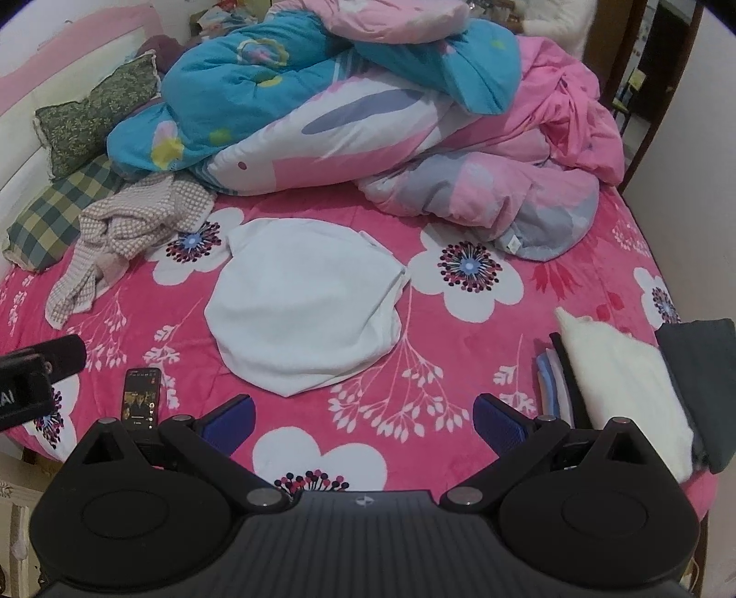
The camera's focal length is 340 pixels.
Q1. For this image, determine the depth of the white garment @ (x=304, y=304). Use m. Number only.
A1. 0.514

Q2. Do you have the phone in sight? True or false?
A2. true

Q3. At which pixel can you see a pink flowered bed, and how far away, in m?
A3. (x=460, y=350), 0.553 meters

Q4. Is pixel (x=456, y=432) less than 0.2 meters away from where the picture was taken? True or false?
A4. false

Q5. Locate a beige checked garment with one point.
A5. (x=124, y=230)

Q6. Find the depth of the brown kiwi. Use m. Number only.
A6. can't see any brown kiwi

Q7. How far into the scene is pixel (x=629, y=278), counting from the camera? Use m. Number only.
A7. 0.659

